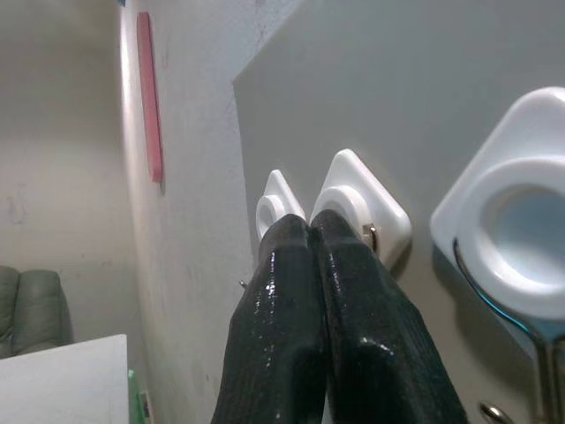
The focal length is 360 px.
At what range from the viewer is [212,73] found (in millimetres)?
277

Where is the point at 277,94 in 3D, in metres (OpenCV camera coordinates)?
(-0.003, -0.055, 0.172)

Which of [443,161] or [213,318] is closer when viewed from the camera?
[443,161]

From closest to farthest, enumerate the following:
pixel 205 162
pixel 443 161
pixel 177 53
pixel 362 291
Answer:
pixel 362 291 < pixel 443 161 < pixel 205 162 < pixel 177 53

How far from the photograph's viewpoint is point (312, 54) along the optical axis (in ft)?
0.458

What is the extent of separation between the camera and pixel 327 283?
70mm

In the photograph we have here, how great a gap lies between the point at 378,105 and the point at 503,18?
3.9 centimetres

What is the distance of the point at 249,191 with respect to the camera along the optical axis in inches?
8.55

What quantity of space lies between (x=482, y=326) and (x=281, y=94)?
12.7 cm

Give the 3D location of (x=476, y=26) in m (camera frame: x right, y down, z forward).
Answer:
(0.044, -0.041, 0.081)

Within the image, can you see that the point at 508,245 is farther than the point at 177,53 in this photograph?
No

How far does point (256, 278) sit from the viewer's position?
69 mm

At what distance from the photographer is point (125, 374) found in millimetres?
820

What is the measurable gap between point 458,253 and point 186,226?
37.9 centimetres

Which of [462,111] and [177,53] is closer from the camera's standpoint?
[462,111]

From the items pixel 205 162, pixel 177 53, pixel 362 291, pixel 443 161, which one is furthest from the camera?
pixel 177 53

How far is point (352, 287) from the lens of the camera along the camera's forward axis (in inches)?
2.66

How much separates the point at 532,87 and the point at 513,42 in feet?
0.036

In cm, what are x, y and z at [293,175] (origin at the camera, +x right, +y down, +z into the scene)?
(0.5, -1.5, 16.3)

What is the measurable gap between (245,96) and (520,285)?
6.94 inches

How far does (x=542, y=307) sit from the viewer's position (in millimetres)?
63

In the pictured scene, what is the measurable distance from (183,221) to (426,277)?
0.386m

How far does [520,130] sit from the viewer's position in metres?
0.069
